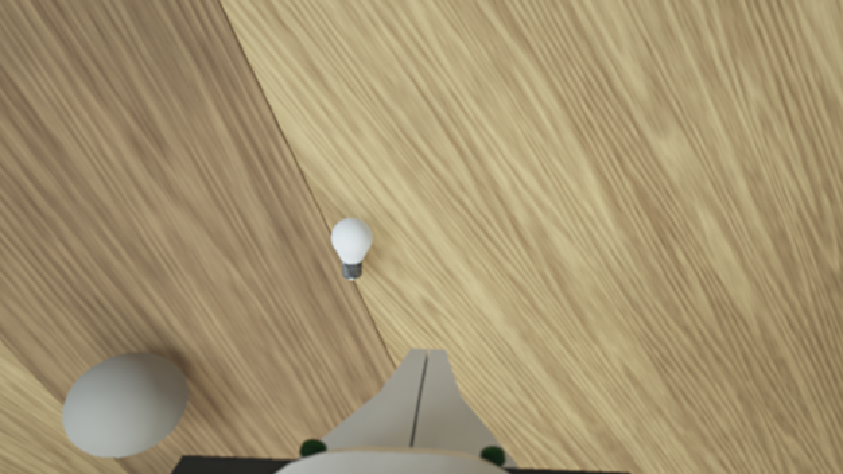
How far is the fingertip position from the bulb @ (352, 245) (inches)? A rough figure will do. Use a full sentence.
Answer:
The bulb @ (352, 245) is located 5 inches from the end effector's fingertips.
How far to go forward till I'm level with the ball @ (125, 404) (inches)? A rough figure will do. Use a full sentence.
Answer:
The fingertips would draw even with the ball @ (125, 404) after a forward move of 3 inches.
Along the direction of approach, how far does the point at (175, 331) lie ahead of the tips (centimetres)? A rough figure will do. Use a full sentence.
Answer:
Along the tool axis, the point at (175, 331) sits beyond the tool tip by 14 centimetres.
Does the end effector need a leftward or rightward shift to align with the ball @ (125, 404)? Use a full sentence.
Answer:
In this image, the ball @ (125, 404) sits on the gripper's left.
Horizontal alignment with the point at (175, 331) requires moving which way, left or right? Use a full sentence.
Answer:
The lateral correction needed for the point at (175, 331) is to the left.
